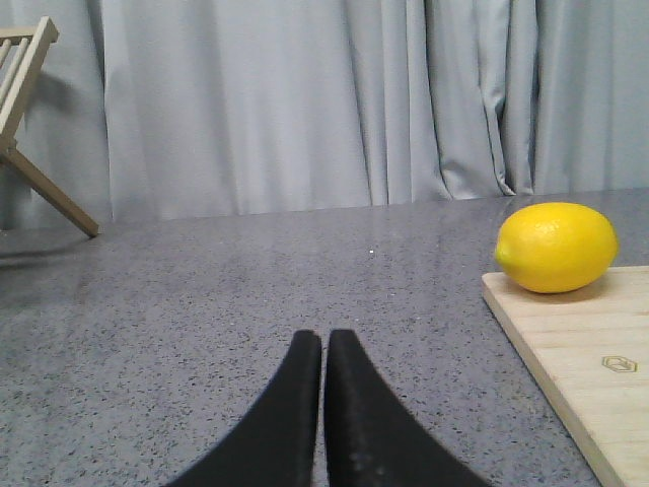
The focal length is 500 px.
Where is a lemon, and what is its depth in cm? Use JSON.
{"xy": [555, 248], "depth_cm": 33.1}
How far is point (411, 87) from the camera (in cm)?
67.1
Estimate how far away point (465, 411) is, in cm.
27.7
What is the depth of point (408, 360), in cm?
32.9
